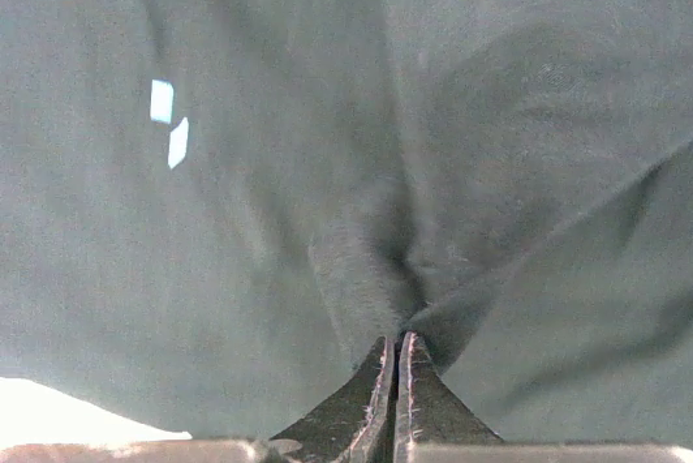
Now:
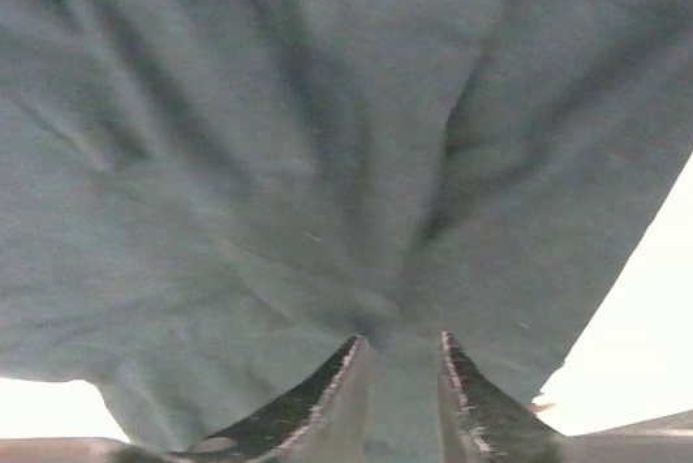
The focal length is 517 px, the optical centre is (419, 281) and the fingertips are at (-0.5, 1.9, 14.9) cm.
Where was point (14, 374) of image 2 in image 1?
[134, 417]
